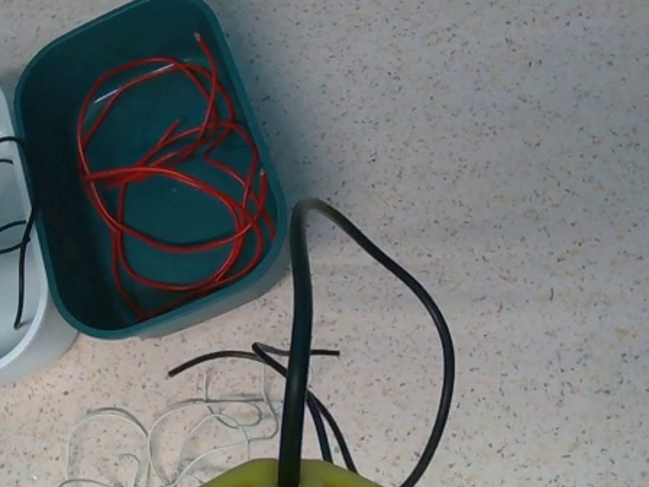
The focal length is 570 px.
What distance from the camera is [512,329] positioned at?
0.37 metres

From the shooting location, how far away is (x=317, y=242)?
405 mm

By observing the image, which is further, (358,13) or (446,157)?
(358,13)

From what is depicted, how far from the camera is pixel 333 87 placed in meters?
0.45

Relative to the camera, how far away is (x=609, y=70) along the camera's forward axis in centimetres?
41.4

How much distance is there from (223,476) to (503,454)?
302mm

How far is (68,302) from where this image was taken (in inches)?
13.92

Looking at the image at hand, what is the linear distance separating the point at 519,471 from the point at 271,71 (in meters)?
0.34

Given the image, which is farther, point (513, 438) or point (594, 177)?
point (594, 177)

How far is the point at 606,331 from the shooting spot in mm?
357

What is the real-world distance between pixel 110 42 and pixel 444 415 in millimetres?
366

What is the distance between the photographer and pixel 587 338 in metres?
0.36

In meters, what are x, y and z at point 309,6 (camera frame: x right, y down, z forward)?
(-0.013, -0.193, 0.475)

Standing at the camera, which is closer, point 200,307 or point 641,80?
point 200,307

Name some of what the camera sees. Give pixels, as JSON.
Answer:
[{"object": "whitish cable", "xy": [151, 450]}]

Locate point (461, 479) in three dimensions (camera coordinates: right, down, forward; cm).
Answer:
(8.3, 14.3, 34.0)

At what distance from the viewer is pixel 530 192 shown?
394 millimetres

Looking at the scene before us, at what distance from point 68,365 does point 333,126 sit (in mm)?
267
